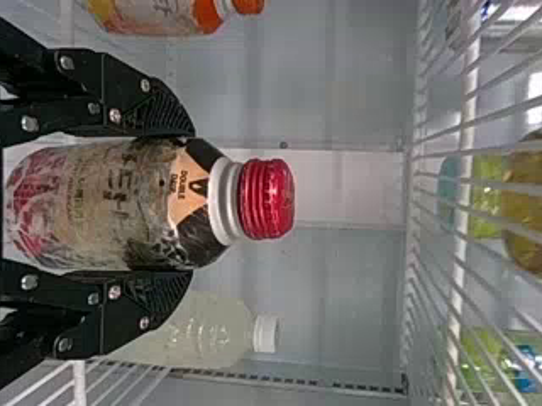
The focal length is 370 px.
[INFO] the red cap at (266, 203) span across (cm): 2.1
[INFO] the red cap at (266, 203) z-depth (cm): 13.2
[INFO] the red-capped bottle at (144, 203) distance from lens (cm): 13.2
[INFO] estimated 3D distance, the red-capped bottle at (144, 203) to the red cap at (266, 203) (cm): 4.4
